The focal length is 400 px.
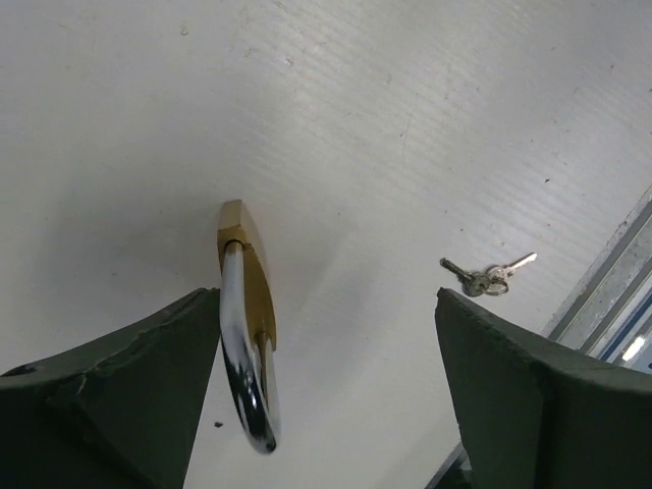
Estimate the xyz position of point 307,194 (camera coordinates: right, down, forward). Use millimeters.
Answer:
(-9, -26, 192)

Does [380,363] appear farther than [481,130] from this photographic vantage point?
Yes

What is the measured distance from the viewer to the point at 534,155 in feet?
0.685

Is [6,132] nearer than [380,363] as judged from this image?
Yes

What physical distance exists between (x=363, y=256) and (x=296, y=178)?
53 millimetres

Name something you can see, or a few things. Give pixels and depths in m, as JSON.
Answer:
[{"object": "white table", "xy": [408, 122], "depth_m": 0.190}]

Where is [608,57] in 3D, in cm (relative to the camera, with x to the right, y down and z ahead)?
(14.2, -9.6, 19.9)

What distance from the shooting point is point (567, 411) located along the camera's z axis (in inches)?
2.61

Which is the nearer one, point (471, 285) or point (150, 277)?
point (150, 277)

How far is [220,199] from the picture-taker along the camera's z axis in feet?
0.608

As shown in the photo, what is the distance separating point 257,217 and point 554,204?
164 millimetres

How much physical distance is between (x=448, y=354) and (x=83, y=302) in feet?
0.546

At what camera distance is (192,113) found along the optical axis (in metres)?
0.171

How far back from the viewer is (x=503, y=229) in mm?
220

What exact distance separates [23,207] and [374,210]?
0.158 metres

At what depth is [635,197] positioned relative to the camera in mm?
230

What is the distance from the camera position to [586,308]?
0.834ft

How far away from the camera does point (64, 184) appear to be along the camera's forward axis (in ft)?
0.560
